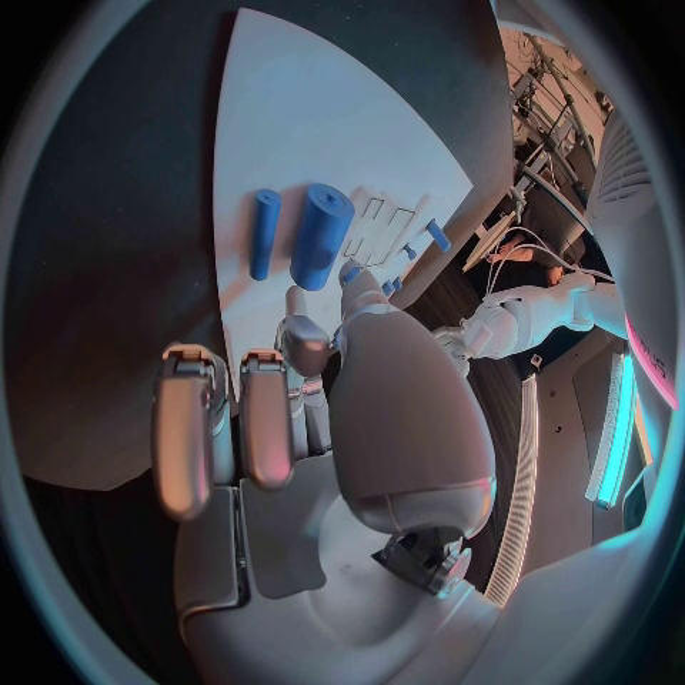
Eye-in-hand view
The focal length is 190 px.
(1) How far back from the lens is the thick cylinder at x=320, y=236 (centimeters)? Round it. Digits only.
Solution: 11
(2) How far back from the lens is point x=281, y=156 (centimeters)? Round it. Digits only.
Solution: 8
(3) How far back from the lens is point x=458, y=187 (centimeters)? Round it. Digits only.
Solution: 22
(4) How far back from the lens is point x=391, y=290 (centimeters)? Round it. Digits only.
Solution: 33
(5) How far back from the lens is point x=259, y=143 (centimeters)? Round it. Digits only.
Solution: 7
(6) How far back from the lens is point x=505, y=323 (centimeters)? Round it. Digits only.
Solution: 29
